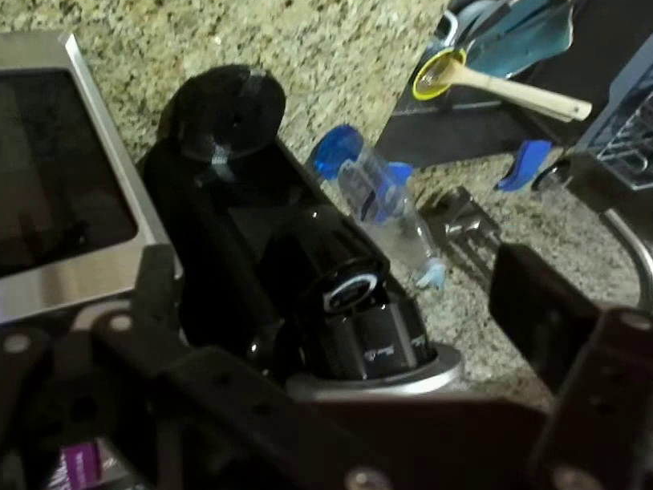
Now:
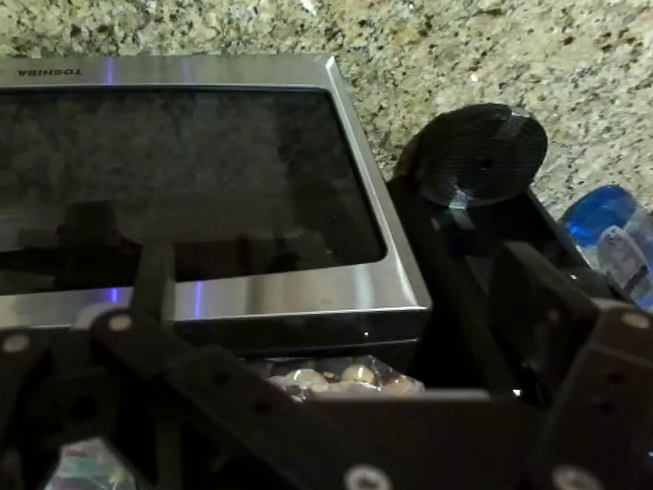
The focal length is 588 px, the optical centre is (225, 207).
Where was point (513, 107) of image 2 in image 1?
[252, 65]
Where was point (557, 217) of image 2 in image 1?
[304, 159]
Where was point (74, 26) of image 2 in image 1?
out of view
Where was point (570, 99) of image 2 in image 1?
[299, 55]
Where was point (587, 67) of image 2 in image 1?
[308, 26]
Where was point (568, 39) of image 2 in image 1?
[288, 2]
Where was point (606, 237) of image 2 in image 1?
[344, 170]
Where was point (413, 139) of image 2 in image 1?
[169, 103]
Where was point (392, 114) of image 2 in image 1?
[144, 81]
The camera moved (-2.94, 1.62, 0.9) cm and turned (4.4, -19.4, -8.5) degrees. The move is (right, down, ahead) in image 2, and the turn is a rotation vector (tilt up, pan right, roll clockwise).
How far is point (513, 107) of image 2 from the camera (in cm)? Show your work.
In image 1: (252, 65)
Lens distortion: small
With the camera's turn undone = (252, 65) rotated by (-4.4, 19.4, 8.5) degrees = (480, 124)
Parallax in x = 480 - 513 = -33 px
Pixels from centre = 480 - 225 = 255 px
Depth = (focal length · move right - pixels from centre · move ahead) / parallax = (588 · (-2.94) - 255 · 0.9) / (-33) = (-1728.72 - 229.5) / (-33) = -1958.22 / (-33) = 59.3 cm
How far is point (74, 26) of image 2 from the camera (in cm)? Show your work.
In image 1: out of view, so can't triangulate
Depth by eye ≈ 49.0 cm
